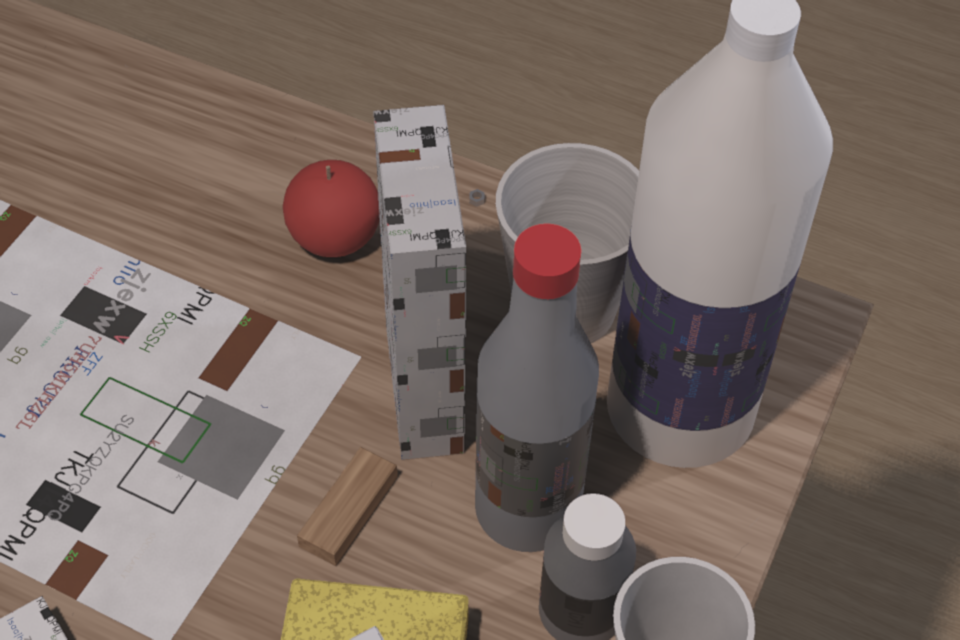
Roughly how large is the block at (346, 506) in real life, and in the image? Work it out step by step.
Real span: about 6.7 cm
Opposite edges: (313, 554), (381, 457)
Span in pixels = sqrt((381 - 313)^2 + (554 - 457)^2) = 118 px
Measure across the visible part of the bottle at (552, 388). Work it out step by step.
Real span: about 5.8 cm
Opposite edges: (478, 385), (596, 390)
Span in pixels = sqrt((596 - 478)^2 + (390 - 385)^2) = 118 px
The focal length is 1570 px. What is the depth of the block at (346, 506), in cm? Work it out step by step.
Distance from the camera = focal length * real span / span in pixels = 1570 * 6.7 / 118 = 89.1 cm
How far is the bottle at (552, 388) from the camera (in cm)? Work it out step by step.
Distance from the camera = focal length * real span / span in pixels = 1570 * 5.8 / 118 = 77.2 cm
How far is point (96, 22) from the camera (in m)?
2.43
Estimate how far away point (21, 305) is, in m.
0.96
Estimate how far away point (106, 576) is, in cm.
85.8
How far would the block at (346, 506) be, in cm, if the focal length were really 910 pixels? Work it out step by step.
Distance from the camera = focal length * real span / span in pixels = 910 * 6.7 / 118 = 51.7 cm
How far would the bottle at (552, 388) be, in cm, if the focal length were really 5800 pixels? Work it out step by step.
Distance from the camera = focal length * real span / span in pixels = 5800 * 5.8 / 118 = 285.1 cm
